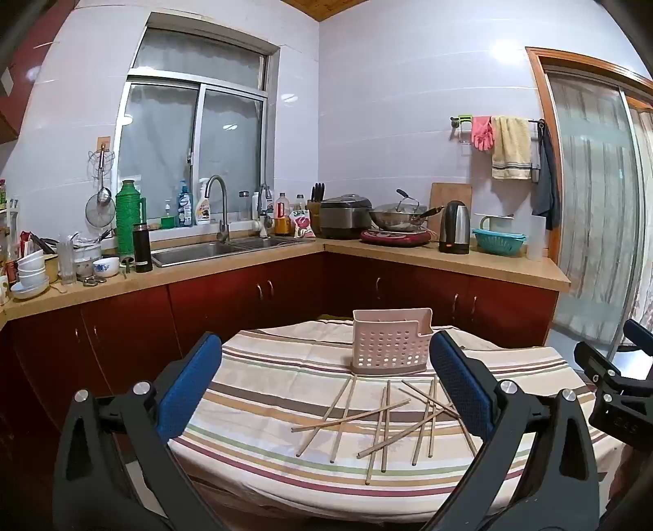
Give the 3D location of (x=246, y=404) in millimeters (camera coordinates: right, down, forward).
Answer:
(-162, 284, 435)

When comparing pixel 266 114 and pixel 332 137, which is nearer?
pixel 266 114

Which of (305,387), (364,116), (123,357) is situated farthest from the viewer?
(364,116)

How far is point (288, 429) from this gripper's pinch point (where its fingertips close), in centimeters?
37.0

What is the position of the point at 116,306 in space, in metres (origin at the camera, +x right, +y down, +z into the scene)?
(-0.662, 0.134, 0.577)

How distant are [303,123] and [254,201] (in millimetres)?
794

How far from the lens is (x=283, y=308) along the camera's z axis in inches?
44.34

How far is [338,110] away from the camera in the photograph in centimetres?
174.3

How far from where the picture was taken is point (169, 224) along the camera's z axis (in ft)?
3.88

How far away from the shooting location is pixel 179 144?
127.7 cm

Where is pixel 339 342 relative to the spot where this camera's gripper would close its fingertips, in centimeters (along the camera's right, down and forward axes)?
(3.8, 19.2, 58.0)

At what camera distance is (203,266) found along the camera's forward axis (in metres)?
0.80

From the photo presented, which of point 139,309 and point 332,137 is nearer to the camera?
point 139,309

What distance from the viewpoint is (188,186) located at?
1.34 m

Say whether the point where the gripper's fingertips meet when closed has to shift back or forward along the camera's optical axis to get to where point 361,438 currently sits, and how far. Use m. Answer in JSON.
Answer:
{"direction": "forward", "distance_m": 0.229}

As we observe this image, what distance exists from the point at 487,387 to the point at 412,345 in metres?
0.49

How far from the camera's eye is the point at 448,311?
0.90 metres

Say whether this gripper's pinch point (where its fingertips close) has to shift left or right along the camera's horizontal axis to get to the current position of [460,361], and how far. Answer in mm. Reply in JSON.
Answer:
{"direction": "right", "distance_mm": 54}

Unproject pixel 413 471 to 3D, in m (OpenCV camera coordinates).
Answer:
(0.136, 0.324, 0.275)

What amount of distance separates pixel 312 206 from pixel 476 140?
3.539ft

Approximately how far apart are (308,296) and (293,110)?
1436 millimetres

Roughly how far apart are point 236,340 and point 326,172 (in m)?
1.59

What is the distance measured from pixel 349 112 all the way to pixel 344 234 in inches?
41.29

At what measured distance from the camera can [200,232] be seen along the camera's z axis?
1.32 meters

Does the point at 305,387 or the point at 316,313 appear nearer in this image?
the point at 305,387

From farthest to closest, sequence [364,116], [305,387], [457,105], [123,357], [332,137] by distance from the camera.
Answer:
[332,137] > [364,116] > [457,105] > [123,357] > [305,387]

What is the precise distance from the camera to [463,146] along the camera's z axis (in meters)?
1.21
